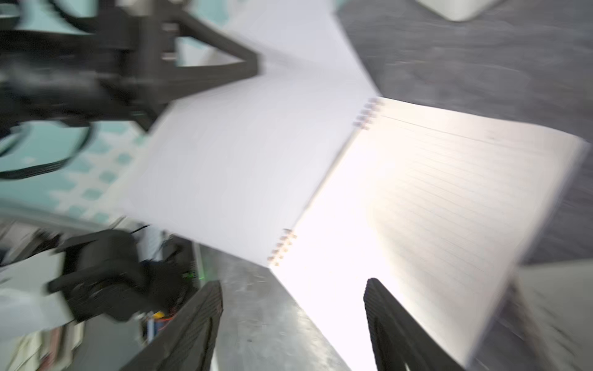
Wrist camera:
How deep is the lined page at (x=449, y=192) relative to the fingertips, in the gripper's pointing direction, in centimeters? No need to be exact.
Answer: around 12 cm
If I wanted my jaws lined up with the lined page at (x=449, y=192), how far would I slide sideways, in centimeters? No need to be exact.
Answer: right: 15 cm
